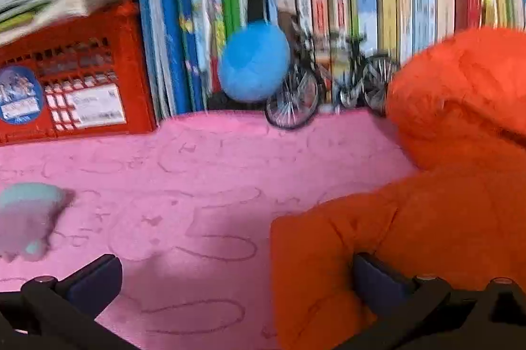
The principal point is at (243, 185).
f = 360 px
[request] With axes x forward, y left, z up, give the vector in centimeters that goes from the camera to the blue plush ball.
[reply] [30.1, -1.3, 9.9]
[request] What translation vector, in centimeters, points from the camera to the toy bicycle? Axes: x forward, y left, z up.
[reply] [33.8, -11.4, 8.3]
